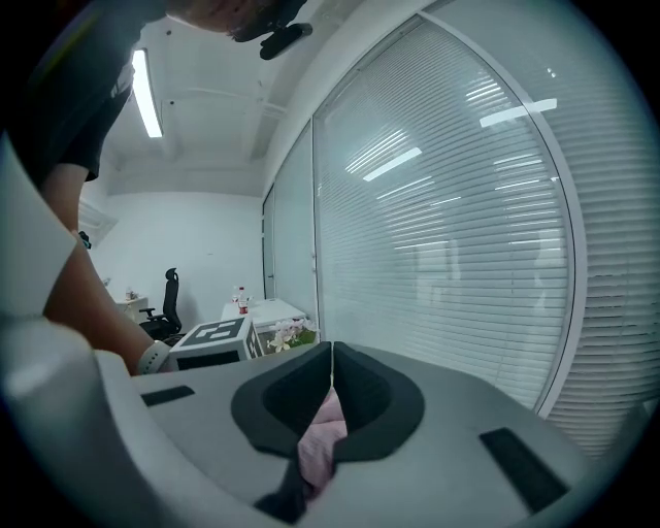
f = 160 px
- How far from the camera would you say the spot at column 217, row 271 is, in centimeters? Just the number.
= 228.7
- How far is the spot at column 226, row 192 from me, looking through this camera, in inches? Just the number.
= 94.6
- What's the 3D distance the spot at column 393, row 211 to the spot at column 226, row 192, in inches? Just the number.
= 120.5
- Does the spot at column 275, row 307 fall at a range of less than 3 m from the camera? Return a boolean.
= true
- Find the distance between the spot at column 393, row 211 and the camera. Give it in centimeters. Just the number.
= 55.2
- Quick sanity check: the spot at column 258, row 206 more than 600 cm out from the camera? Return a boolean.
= false
